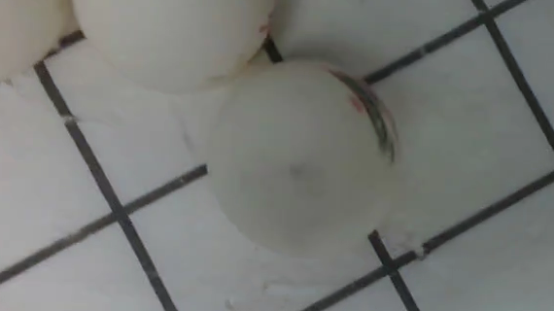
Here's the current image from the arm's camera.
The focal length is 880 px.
Prompt: How far would I have to move to get from the surface at x=304, y=97 to the surface at x=20, y=299 in a straight line? A rough figure will do. Reply in plain English.
Response: The surface at x=20, y=299 lies at a distance from the surface at x=304, y=97 of about 81 millimetres.

Prompt: How much is the distance from the surface at x=550, y=122 to the surface at x=314, y=29? A rough figure will do. Reply in plain English.
Response: Measured in 3D, the distance from the surface at x=550, y=122 to the surface at x=314, y=29 is 61 millimetres.

Prompt: Give me the direct distance from the surface at x=349, y=260 to the surface at x=15, y=278. A rough figure will do. Reply in plain English.
Response: The distance from the surface at x=349, y=260 to the surface at x=15, y=278 is 77 millimetres.

Prompt: How far away from the viewer does the surface at x=20, y=299 sit? A rough figure will do. Reply in plain English.
Response: The surface at x=20, y=299 lies at roughly 210 millimetres from the camera.

Prompt: Find the distance between the surface at x=314, y=29 and the camera. A rough figure will do. Reply in plain English.
Response: The distance between the lens and the surface at x=314, y=29 is 210 millimetres.

